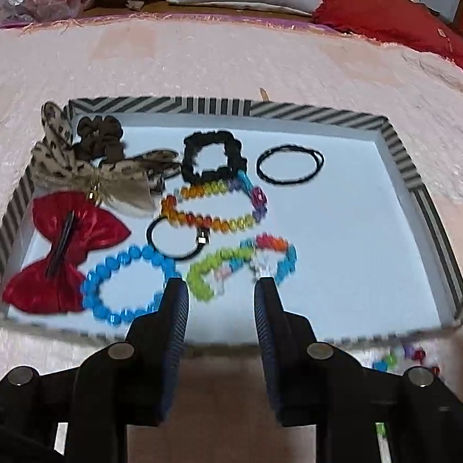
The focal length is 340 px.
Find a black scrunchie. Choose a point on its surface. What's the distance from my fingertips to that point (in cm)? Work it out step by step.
Where the fingertips would meet: pixel (222, 289), depth ≈ 13.1 cm
Black scrunchie: pixel (199, 139), depth ≈ 29.8 cm
Ahead = object depth - fingertip depth = 29.8 - 13.1 = 16.7 cm
Right of the fingertips ≈ -2.0 cm
Down from the fingertips ≈ -9.1 cm
Straight-line distance = sqrt(ahead^2 + right^2 + down^2) = sqrt(16.7^2 + (-2.0)^2 + (-9.1)^2) = 19.1 cm
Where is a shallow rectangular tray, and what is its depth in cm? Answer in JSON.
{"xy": [375, 275], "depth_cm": 23.4}
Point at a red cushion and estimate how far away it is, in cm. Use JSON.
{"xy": [369, 9], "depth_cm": 61.4}
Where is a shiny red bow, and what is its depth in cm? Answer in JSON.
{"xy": [30, 289], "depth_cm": 19.1}
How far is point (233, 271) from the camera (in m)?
0.230
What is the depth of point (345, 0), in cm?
66.6
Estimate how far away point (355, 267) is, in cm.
23.7
